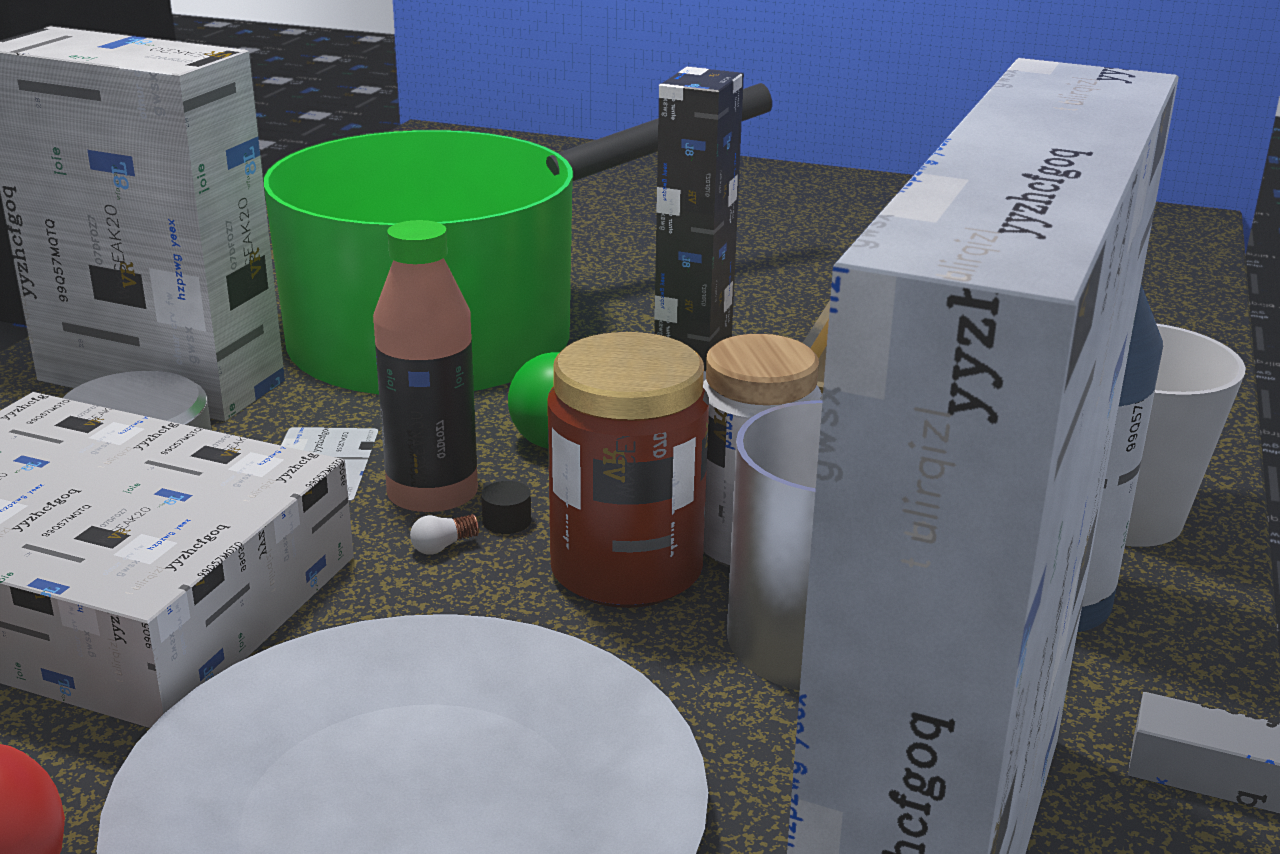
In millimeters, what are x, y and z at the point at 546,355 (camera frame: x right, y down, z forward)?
(-54, -41, 851)

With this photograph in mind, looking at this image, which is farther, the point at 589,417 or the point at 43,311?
the point at 43,311

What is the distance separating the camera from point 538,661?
66.1cm

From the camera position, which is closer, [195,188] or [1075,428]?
[1075,428]

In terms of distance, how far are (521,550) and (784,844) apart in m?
0.245

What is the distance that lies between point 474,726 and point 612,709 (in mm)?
60

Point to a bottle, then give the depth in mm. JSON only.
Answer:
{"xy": [425, 374], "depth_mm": 764}

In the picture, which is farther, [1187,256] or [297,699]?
[1187,256]

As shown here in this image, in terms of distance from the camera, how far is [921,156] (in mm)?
1338

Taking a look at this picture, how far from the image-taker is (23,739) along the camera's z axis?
62.9 cm

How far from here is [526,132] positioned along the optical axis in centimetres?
145.3

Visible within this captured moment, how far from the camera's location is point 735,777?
0.614 m

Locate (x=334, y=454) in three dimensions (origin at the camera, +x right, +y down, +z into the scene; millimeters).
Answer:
(-178, 16, 857)

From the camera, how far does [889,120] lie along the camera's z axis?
4.374 feet

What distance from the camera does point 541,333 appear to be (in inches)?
37.59

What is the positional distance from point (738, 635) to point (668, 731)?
8.1 cm

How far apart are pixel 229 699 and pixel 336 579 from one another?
0.391ft

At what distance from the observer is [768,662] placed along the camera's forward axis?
0.668 meters
